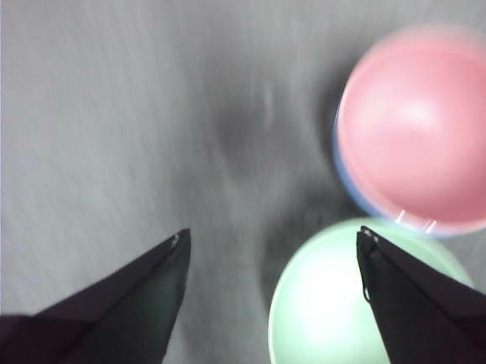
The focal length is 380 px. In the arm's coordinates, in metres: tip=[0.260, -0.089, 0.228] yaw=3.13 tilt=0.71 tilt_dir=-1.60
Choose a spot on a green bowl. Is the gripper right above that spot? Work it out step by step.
Green bowl: at (321, 319)
Where the gripper would land: (273, 278)
Error right in the picture ~ 0.041 m
Error up in the picture ~ -0.035 m
Picture right, in the arm's axes = (cos(yaw), sin(yaw)) = (cos(3.13), sin(3.13)) = (-1.000, 0.012)
Picture up, in the arm's axes = (-sin(yaw), cos(yaw)) = (-0.012, -1.000)
Move = error right * picture right + error up * picture up = 0.041 * (-1.000, 0.012) + (-0.035) * (-0.012, -1.000) = (-0.041, 0.035) m
Target = tip + move = (0.260, -0.089) + (-0.041, 0.035) = (0.219, -0.054) m
Length of the move = sqrt((-0.041)**2 + 0.035**2) = 0.054 m
Lined up (within 0.02 m)? 0.054 >= 0.02, so no
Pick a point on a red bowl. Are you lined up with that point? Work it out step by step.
Red bowl: at (435, 124)
Where the gripper would land: (273, 278)
Error right in the picture ~ 0.154 m
Error up in the picture ~ 0.138 m
Picture right, in the arm's axes = (cos(yaw), sin(yaw)) = (cos(3.13), sin(3.13)) = (-1.000, 0.012)
Picture up, in the arm's axes = (-sin(yaw), cos(yaw)) = (-0.012, -1.000)
Move = error right * picture right + error up * picture up = 0.154 * (-1.000, 0.012) + 0.138 * (-0.012, -1.000) = (-0.156, -0.136) m
Target = tip + move = (0.260, -0.089) + (-0.156, -0.136) = (0.104, -0.225) m
Length of the move = sqrt((-0.156)**2 + (-0.136)**2) = 0.207 m
Lined up (within 0.02 m)? 0.207 >= 0.02, so no
